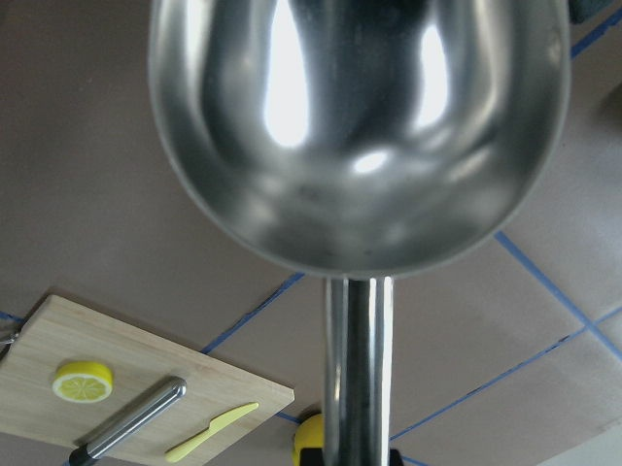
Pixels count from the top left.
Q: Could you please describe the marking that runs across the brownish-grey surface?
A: Straight blue lines, like tile grout
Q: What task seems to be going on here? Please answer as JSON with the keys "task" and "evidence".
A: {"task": "food preparation, possibly cutting fruit", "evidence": "a cut lemon-like fruit and a knife-shaped item on a wooden board"}
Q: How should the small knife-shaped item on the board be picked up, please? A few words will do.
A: By its handle, away from the blade
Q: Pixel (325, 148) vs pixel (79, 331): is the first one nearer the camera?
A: yes
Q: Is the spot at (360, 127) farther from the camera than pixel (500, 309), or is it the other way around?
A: pixel (500, 309)
